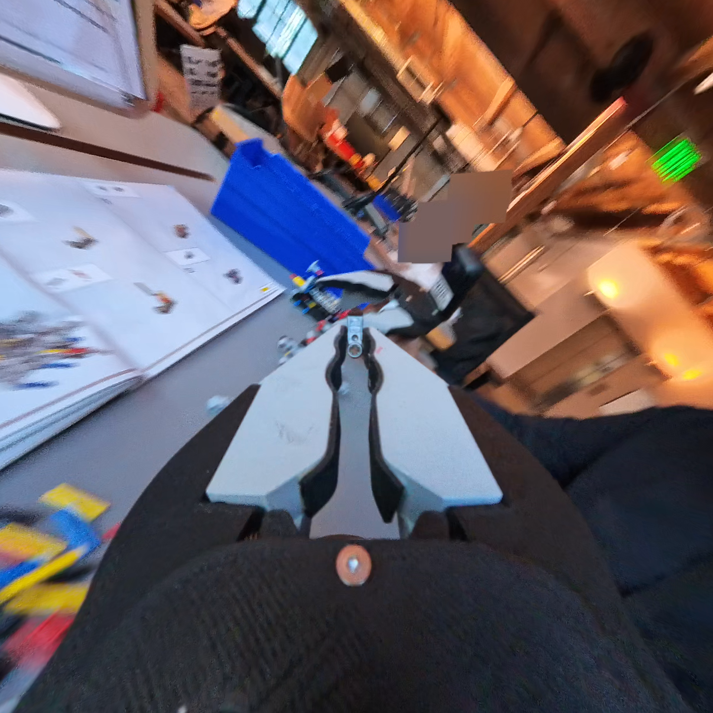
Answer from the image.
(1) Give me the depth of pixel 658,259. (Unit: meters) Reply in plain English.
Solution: Around 4.578 meters.
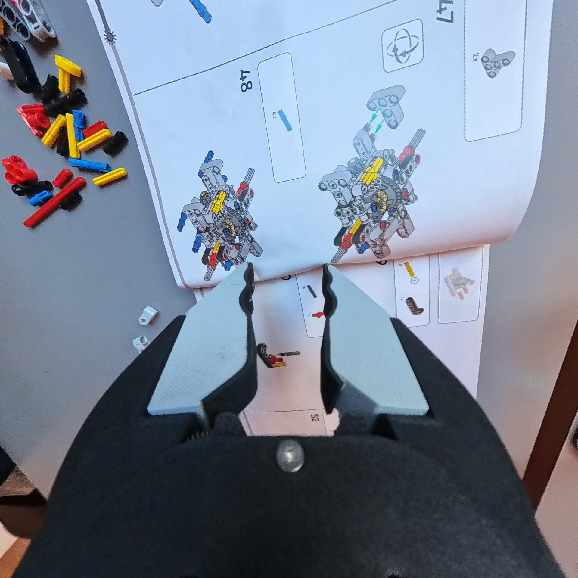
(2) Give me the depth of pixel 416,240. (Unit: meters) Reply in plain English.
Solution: Around 0.126 meters.
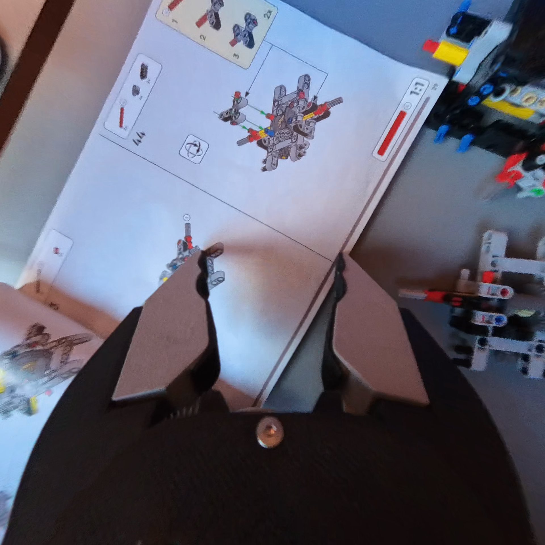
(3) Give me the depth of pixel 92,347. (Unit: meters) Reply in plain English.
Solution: Around 0.138 meters.
